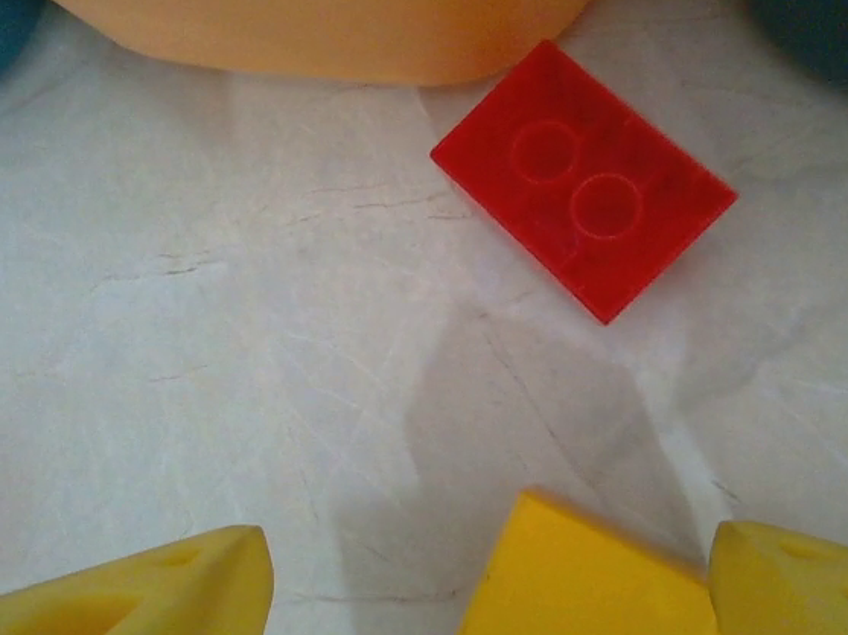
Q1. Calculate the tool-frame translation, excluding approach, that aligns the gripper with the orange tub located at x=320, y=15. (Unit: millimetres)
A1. left by 31 millimetres, then up by 76 millimetres

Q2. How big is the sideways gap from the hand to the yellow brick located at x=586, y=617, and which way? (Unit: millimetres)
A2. right by 17 millimetres

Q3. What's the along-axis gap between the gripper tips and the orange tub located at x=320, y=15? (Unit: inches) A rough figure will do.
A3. around 2 inches

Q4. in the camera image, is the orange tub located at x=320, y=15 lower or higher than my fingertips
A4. higher

